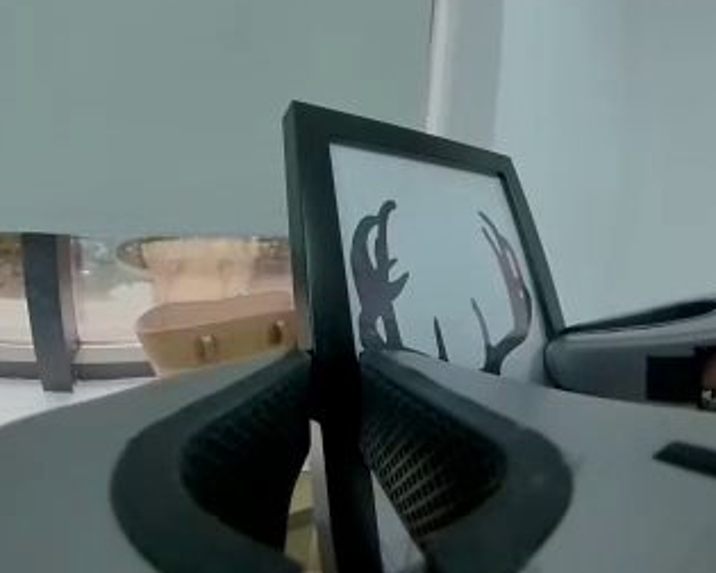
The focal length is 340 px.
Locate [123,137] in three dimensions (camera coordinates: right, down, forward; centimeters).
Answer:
(-41.5, -24.2, 48.4)

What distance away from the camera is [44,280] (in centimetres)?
54.0

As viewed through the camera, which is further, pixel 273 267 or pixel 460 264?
pixel 273 267

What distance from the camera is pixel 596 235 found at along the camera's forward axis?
1226 millimetres

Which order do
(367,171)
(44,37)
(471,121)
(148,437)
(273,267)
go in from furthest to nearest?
(273,267), (471,121), (44,37), (367,171), (148,437)

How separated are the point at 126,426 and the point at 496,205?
181 mm

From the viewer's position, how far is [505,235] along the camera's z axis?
17.4cm

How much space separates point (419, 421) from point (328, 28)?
77.7cm

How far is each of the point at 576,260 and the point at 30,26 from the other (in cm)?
162.7

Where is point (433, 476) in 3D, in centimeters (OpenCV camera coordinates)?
(2.0, 5.1, 9.0)

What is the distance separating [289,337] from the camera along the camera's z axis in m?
0.704

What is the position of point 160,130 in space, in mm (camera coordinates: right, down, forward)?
(-359, -265, 513)

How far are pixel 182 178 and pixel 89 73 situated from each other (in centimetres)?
25.7

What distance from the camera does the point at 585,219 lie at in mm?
1127

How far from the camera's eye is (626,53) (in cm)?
106.5

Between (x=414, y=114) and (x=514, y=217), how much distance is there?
74.2 centimetres

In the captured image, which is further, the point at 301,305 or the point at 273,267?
the point at 273,267

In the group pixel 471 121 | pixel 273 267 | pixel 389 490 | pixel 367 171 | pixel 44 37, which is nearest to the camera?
pixel 389 490

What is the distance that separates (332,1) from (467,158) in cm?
69.1

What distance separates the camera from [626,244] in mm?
1435

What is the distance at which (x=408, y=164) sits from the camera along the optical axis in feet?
0.484

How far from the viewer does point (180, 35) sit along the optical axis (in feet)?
1.501

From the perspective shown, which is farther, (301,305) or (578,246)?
(578,246)
